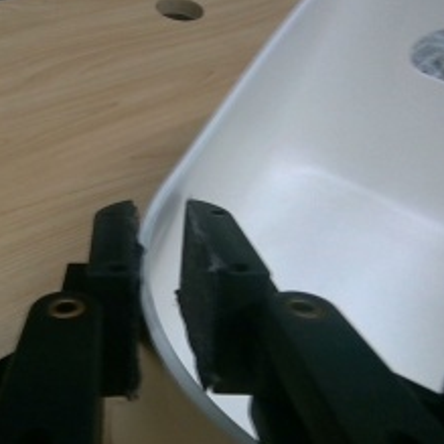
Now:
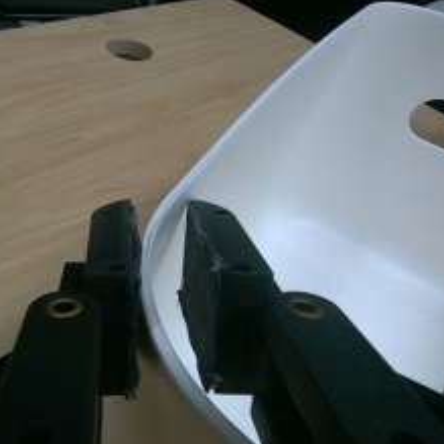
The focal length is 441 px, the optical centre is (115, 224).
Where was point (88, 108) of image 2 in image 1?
[130, 71]
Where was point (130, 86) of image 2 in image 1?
[176, 48]
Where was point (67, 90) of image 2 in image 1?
[111, 52]
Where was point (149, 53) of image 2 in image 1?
[199, 13]
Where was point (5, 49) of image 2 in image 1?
[51, 10]
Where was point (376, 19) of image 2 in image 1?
out of view
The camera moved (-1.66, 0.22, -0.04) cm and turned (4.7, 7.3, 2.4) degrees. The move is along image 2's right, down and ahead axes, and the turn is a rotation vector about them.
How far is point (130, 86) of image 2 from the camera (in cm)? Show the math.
In image 1: (176, 48)
Lens distortion: small
With the camera's turn undone = (176, 48) rotated by (-4.7, -7.3, -2.4) degrees = (112, 89)
Shift in x = 112 - 130 = -18 px
Pixels from centre = 112 - 115 = -3 px
Depth = (focal length * move right - pixels from centre * move ahead) / shift = (441 * (-1.66) - (-3) * (-0.04)) / (-18) = (-732.06 - 0.12) / (-18) = -732.18 / (-18) = 40.7 cm
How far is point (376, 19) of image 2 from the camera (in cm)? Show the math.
In image 1: out of view, so can't triangulate
Depth ≈ 22.2 cm
